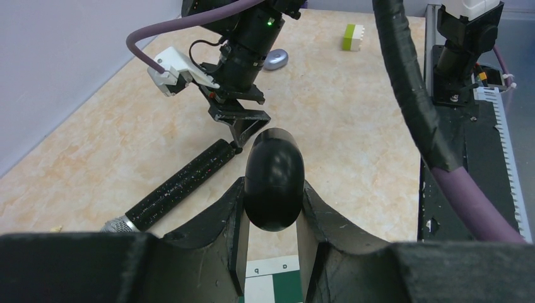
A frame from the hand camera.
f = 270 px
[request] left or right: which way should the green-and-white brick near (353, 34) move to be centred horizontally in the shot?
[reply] Left
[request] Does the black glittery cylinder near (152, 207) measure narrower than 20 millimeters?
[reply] Nope
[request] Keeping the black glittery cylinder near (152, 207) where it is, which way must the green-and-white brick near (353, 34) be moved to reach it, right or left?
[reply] Left
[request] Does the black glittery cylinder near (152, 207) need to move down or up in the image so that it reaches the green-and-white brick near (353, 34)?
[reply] Up
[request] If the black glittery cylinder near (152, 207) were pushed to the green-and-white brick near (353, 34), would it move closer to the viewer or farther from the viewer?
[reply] Farther
